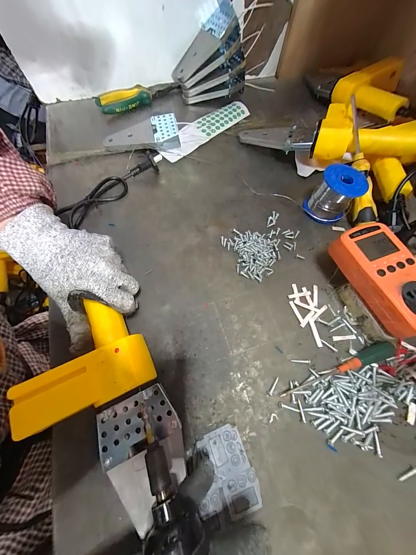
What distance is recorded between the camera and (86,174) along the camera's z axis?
35.7cm

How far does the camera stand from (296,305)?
0.278 m

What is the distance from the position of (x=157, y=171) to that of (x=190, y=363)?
12.20 inches

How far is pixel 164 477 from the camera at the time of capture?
0.162 metres

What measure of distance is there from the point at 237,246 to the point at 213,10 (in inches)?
17.66

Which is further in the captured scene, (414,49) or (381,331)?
(414,49)

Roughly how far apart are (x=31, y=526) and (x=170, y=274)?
1.265 ft

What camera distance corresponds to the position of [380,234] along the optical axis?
0.251 metres

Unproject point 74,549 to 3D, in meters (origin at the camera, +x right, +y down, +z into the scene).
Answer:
(-0.112, 0.227, 0.182)

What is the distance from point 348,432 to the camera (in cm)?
22.5

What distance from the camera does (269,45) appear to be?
0.435 meters

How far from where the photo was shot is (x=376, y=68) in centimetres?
38.9

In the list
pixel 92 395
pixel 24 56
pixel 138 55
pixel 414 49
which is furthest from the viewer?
pixel 138 55

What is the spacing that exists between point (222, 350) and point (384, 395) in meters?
0.183

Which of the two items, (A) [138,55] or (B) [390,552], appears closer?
(B) [390,552]

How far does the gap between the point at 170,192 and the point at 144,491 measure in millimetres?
359

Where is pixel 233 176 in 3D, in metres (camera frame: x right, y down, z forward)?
(0.045, -0.179, 0.366)

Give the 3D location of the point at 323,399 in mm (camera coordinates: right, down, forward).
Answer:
(127, 133, 235)

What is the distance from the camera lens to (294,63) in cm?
49.5

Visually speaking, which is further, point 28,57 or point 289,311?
point 28,57

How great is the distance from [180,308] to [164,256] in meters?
0.080

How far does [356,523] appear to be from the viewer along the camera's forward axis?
0.201 meters

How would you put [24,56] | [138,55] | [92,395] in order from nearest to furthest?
[92,395] < [24,56] < [138,55]
